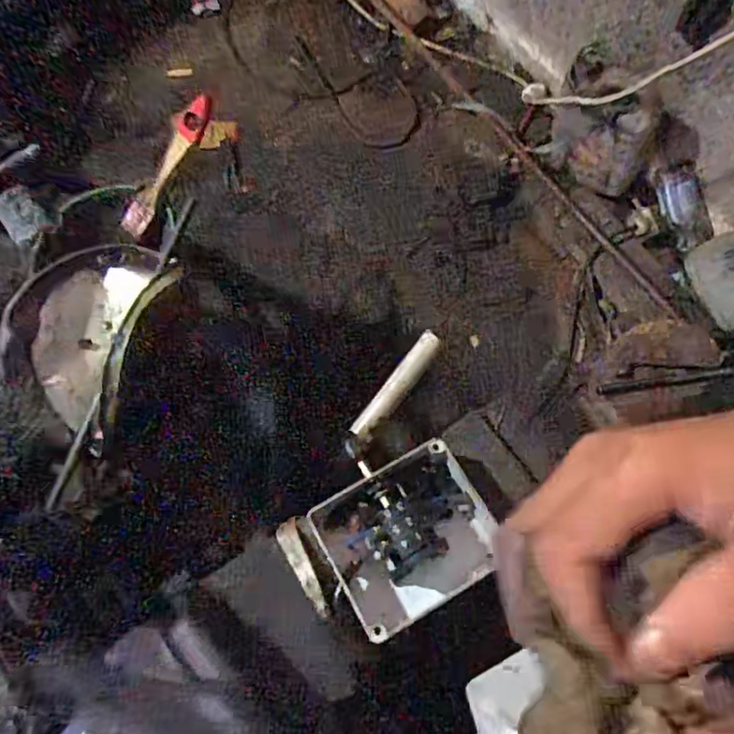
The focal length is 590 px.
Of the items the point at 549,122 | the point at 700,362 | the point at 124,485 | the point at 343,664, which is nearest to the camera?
the point at 343,664

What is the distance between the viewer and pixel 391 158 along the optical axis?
130.7cm

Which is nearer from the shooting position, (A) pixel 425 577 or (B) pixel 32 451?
(B) pixel 32 451

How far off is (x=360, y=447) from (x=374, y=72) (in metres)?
1.097

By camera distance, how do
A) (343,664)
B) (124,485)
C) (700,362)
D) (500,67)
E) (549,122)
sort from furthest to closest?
(500,67), (549,122), (700,362), (124,485), (343,664)

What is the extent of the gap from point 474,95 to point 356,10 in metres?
0.324

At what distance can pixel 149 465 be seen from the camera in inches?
18.26

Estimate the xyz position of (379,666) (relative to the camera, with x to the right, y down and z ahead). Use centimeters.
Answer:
(0.9, 20.7, 41.0)

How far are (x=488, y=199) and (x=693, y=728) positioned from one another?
1.144 meters

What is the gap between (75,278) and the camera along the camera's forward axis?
44.5 centimetres

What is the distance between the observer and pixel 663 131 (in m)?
1.062

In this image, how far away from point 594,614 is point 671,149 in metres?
1.128

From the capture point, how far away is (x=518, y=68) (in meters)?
1.287

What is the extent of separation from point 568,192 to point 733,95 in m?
0.308

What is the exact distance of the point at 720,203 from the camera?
3.669 feet

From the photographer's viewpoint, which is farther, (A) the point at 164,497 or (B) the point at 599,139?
(B) the point at 599,139

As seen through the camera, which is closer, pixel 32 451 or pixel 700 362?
pixel 32 451

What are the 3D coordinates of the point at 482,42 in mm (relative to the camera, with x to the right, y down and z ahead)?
(252, -706, 1291)

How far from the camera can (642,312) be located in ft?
3.903

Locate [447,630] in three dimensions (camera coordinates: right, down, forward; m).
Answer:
(0.058, 0.188, 0.423)

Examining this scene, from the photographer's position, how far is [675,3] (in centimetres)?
89.5

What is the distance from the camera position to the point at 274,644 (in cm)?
41.3

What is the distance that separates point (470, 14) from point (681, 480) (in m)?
1.401
